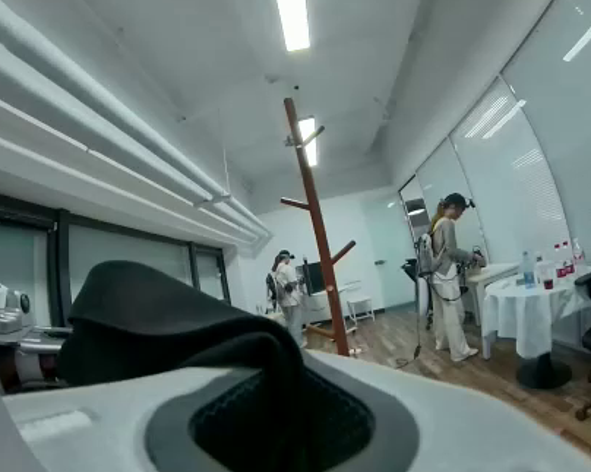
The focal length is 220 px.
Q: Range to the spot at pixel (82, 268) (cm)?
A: 127.6 centimetres
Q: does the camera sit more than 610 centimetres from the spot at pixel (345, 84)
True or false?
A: false
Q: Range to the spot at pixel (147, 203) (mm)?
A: 1743 millimetres
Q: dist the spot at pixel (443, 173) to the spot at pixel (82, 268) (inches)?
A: 170.3 inches
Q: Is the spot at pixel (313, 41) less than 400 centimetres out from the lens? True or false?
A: true
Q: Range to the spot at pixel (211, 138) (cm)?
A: 318.3 centimetres
